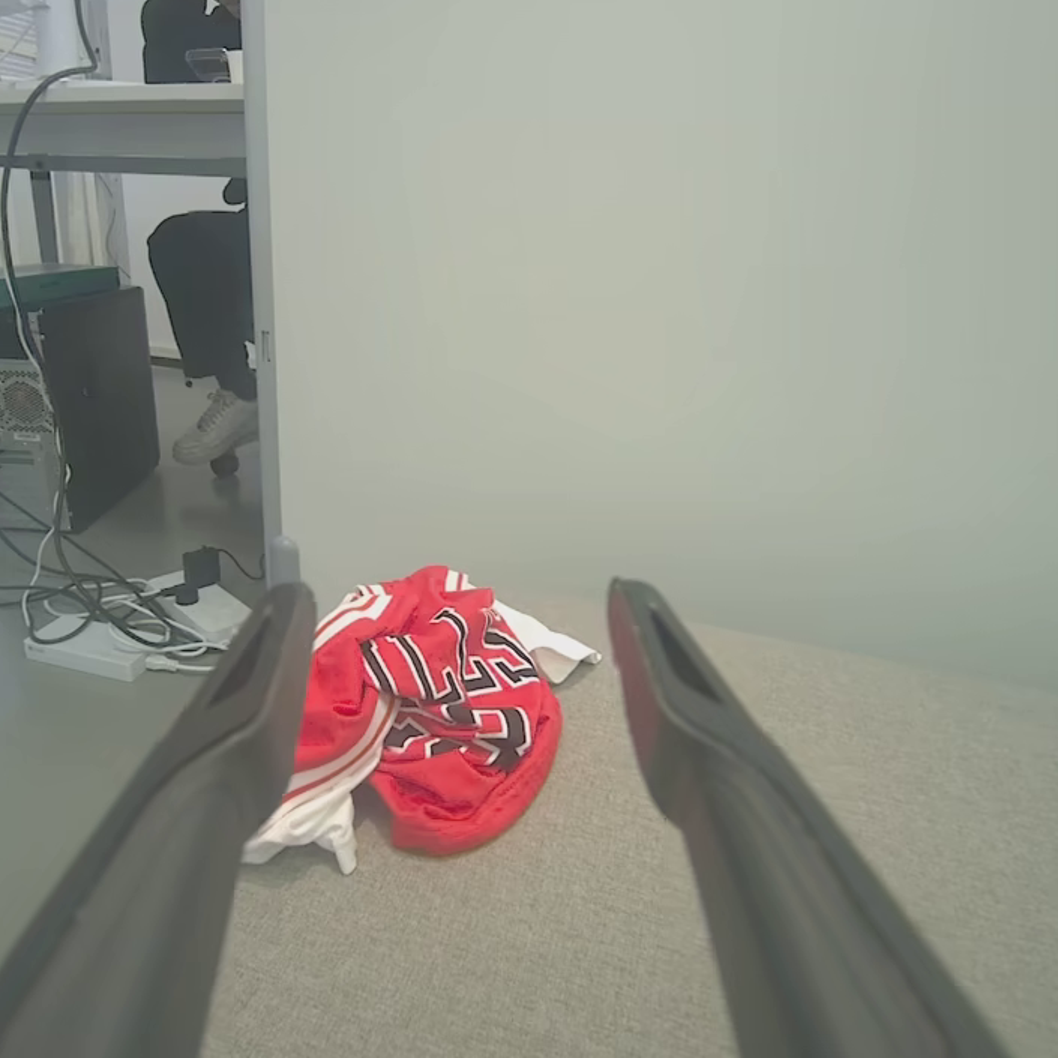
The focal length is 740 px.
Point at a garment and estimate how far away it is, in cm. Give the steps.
Pixel: (197, 245)
Edges: (197, 212), (204, 377)
Size in pixels = sqrt((204 - 197)^2 + (377 - 212)^2) = 165 px
Real size: about 36.2 cm
Distance from the camera = focal length * real size / size in pixels = 740 * 36.2 / 165 = 162.4 cm
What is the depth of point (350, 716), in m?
0.326
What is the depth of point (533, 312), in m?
0.770
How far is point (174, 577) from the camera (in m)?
1.326
